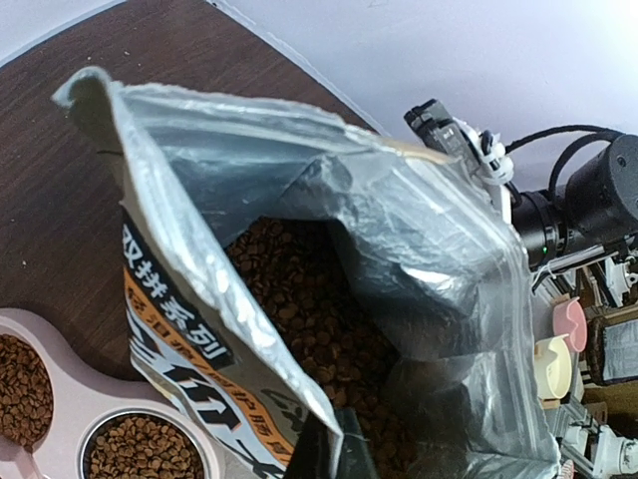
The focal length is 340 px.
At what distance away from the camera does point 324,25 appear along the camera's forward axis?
51.7cm

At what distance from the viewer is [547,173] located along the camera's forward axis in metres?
0.529

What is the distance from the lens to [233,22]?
50.4 cm

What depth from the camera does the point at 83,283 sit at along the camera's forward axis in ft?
0.924

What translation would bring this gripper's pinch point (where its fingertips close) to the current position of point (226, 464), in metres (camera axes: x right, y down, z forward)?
(-0.105, 0.168, 0.193)

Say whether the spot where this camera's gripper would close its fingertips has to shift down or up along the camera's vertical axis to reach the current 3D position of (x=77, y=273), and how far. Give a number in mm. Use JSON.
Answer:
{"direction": "up", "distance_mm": 28}

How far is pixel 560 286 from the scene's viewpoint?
0.737 m

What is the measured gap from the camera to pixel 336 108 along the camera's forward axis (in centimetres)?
53.8

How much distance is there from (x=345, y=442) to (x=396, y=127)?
634 millimetres

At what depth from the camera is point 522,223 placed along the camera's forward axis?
20.8cm

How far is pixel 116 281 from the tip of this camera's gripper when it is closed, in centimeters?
30.3

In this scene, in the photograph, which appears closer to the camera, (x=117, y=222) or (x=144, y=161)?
(x=144, y=161)

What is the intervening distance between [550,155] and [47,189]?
763 mm

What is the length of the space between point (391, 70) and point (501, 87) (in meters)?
0.196

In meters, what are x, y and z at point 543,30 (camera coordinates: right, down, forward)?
(0.322, -0.327, 0.356)

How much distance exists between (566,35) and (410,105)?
31.0 centimetres

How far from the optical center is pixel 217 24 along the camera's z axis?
48.4 cm

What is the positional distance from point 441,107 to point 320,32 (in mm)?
481

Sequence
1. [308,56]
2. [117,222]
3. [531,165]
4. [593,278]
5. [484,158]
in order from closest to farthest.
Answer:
1. [484,158]
2. [117,222]
3. [531,165]
4. [308,56]
5. [593,278]

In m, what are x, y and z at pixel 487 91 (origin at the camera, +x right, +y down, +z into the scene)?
(0.269, -0.266, 0.478)

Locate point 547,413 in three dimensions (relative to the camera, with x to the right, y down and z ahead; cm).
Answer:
(47.5, 35.4, 56.0)

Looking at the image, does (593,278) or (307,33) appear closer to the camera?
(307,33)

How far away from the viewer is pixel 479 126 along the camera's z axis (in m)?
0.532

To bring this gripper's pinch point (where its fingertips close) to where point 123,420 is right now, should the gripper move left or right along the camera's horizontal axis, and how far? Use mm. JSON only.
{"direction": "left", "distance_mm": 186}

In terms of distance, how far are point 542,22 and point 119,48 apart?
2.091 ft

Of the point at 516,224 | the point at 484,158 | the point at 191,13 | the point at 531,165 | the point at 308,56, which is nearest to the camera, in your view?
the point at 484,158

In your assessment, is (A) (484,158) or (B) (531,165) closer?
(A) (484,158)
